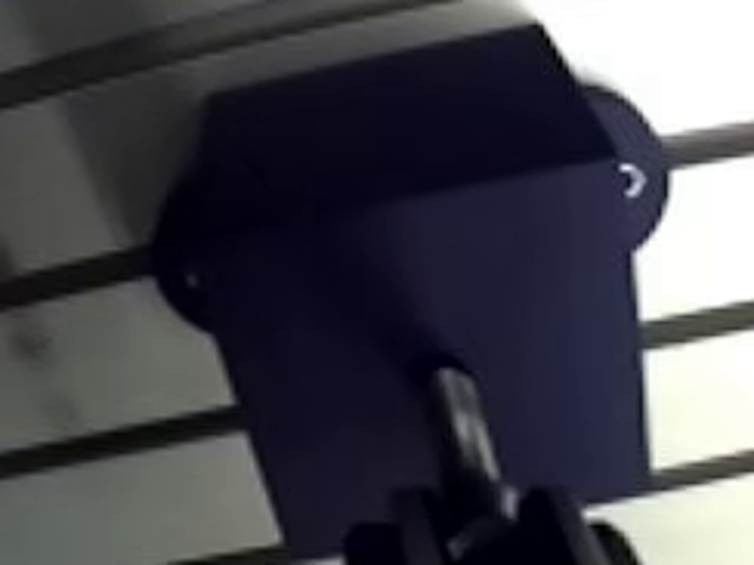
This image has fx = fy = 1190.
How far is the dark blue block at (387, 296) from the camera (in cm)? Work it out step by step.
Actual size: about 7.7 cm
Endpoints: (202, 332), (639, 249)
Size in the image = sqrt((639 - 202)^2 + (332 - 249)^2) = 445 px
Depth = focal length * actual size / size in the image = 1190 * 7.7 / 445 = 20.6 cm
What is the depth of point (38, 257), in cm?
27.6
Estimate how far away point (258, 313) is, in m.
0.20
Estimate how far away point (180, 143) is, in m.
0.26
